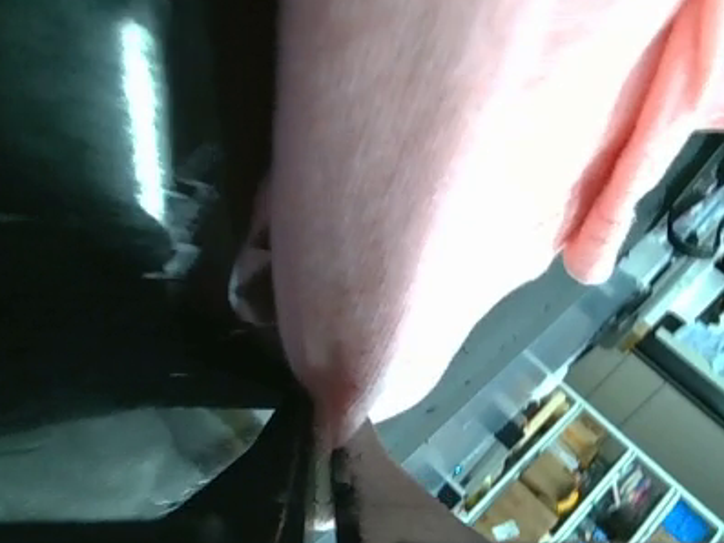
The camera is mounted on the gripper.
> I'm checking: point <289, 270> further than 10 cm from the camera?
no
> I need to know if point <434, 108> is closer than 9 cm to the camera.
yes
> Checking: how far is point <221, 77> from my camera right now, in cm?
Maybe 6.3 cm.
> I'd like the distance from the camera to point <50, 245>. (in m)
0.061 m from the camera.
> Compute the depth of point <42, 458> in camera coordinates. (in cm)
Its depth is about 8.6 cm.
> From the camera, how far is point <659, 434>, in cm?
Approximately 417.5 cm.
